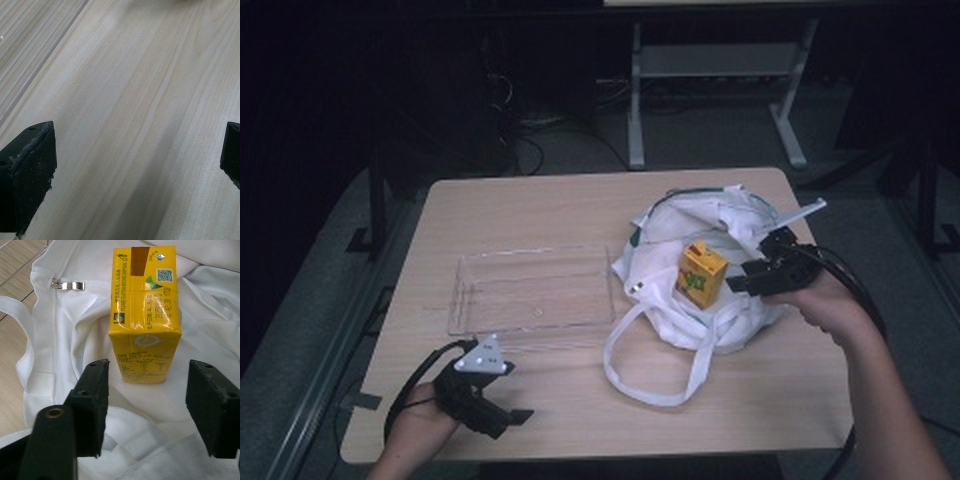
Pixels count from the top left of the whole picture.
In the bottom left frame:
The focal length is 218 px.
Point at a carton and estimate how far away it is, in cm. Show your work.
Position in the image: (145, 305)
Opposite edges: (110, 315), (179, 315)
Apparent size = 179 − 110 = 69 px
Actual size ≈ 3.8 cm
Distance = focal length × actual size / apparent size = 218 × 3.8 / 69 = 12.0 cm
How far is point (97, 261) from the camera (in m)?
0.242
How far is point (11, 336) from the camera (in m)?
0.244
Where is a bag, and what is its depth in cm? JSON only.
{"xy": [236, 315], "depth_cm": 22.8}
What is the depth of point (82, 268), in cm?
24.4
